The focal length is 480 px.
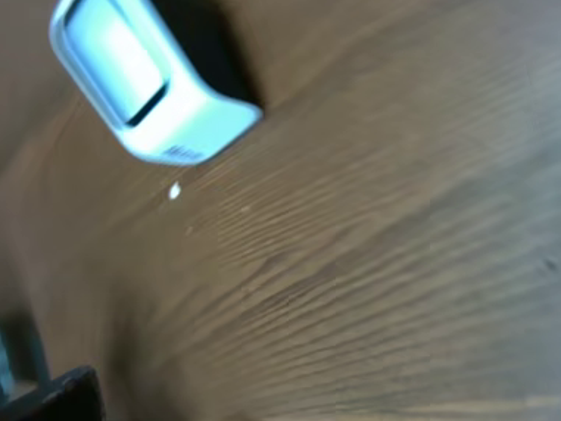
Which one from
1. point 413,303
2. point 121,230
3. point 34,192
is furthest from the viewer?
point 34,192

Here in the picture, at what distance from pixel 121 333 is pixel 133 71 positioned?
31.6 centimetres

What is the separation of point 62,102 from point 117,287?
0.216 m

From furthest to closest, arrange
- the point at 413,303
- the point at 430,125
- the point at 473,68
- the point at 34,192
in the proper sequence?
1. the point at 34,192
2. the point at 413,303
3. the point at 430,125
4. the point at 473,68

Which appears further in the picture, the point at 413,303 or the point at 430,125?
the point at 413,303

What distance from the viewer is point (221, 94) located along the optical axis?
31.5cm

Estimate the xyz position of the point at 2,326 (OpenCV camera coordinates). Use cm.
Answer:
(-36.7, 15.4, 67.1)

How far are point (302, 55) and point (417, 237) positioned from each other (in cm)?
14.1

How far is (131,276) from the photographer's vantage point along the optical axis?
1.651 feet

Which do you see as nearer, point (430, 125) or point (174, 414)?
point (430, 125)

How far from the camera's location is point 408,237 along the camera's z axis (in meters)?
0.277

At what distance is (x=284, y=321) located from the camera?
1.172 ft

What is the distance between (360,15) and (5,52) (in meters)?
0.366

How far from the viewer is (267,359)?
37.6cm

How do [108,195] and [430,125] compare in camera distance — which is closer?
[430,125]

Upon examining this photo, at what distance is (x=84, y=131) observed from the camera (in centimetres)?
53.2

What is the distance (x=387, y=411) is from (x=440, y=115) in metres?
0.189

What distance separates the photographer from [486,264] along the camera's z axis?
24.5cm

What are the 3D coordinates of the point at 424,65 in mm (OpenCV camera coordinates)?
(80, -80, 257)

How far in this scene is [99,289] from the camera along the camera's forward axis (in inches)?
21.89

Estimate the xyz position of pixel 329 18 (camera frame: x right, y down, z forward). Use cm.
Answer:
(3.1, -11.9, 29.7)

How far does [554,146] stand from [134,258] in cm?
39.9

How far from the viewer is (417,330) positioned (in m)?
0.279
